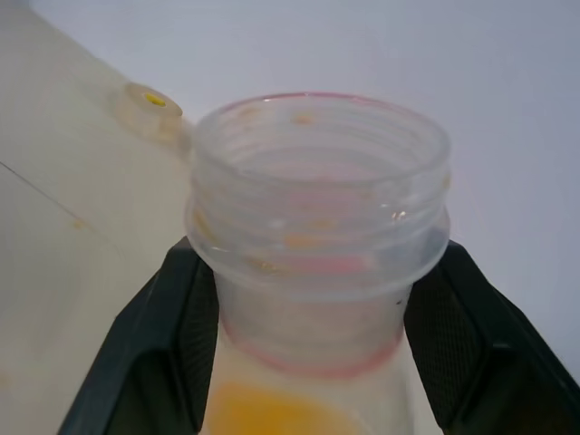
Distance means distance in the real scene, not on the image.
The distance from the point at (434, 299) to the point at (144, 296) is 55 mm.
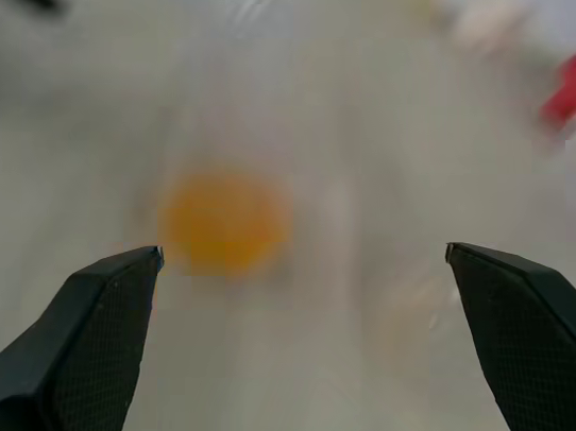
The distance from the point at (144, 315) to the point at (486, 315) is 71 mm.
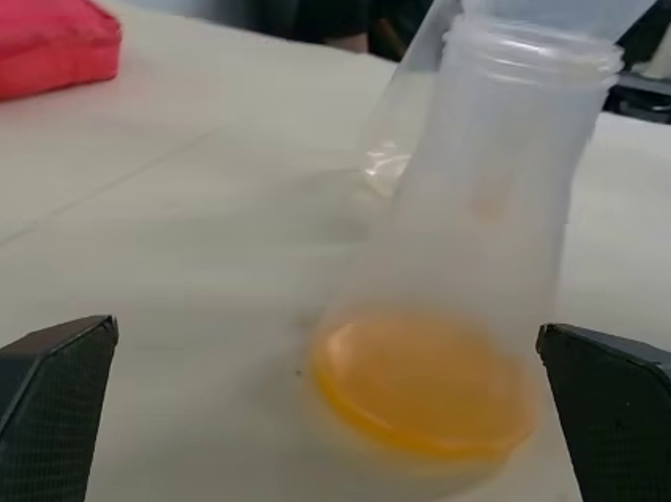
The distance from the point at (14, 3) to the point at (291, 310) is 378 mm.
